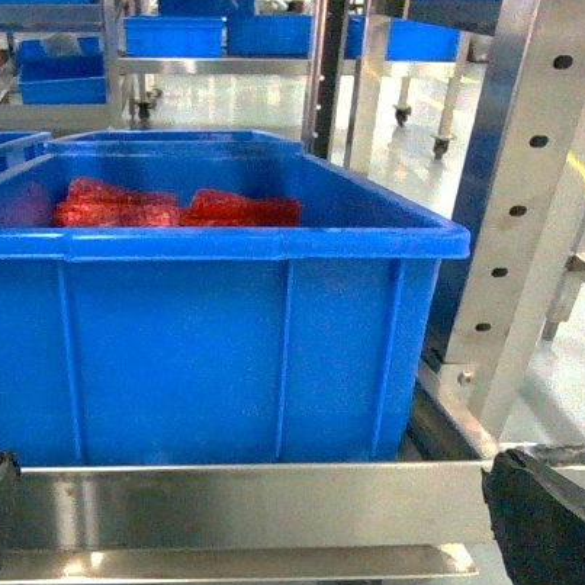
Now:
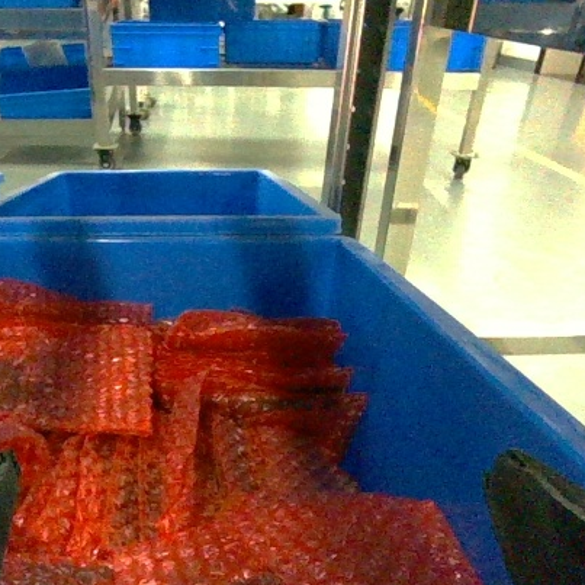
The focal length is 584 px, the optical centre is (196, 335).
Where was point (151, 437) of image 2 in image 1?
hidden
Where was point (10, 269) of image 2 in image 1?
[82, 173]
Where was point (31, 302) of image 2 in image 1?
[98, 191]
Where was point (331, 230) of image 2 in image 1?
[297, 149]
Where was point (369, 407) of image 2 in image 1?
hidden
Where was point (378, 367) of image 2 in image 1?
[319, 219]
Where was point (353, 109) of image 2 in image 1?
[321, 76]
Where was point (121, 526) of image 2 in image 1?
hidden
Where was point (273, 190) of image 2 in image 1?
[262, 140]
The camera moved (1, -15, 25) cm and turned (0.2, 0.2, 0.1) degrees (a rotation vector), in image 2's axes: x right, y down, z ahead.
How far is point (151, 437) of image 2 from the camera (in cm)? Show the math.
Match in image 1: hidden, so can't triangulate
Estimated depth ≈ 37.4 cm
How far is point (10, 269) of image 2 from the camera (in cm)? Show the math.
Match in image 1: (82, 173)
Lens distortion: small
With the camera's turn undone = (82, 173) rotated by (-0.2, -0.2, -0.1) degrees = (80, 175)
Parallax in y = 175 − 269 = -94 px
Pixels from centre = 175 − 335 = -160 px
Depth = (focal length × move down − pixels from centre × move ahead) ÷ parallax = (584 × (-15) − (-160) × 25) ÷ (-94) = (-8760 − (-4000)) ÷ (-94) = -4760 ÷ (-94) = 50.6 cm
